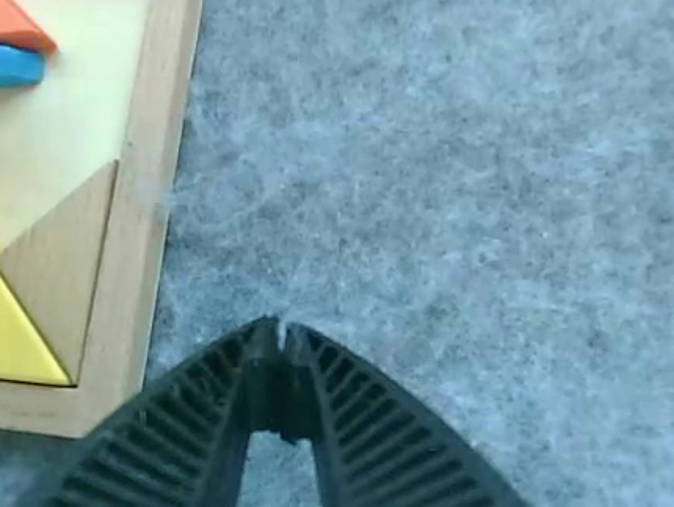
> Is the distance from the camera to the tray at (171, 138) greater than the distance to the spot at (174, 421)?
Yes.
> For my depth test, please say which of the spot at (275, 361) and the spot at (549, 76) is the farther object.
spot at (549, 76)
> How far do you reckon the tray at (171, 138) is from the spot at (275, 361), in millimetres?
65
